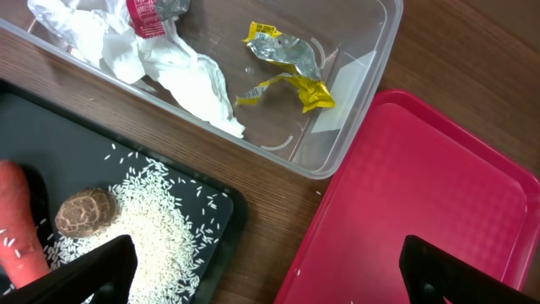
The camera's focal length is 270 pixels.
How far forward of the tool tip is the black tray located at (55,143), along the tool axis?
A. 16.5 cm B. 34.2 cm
A.

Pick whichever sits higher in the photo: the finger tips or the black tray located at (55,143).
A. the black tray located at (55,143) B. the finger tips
A.

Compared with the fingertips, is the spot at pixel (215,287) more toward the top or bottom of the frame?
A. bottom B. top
A.

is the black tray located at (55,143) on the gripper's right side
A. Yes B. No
B.

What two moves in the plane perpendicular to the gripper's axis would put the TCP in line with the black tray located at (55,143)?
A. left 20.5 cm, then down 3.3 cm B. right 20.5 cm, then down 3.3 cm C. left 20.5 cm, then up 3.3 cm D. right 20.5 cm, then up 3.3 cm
A.

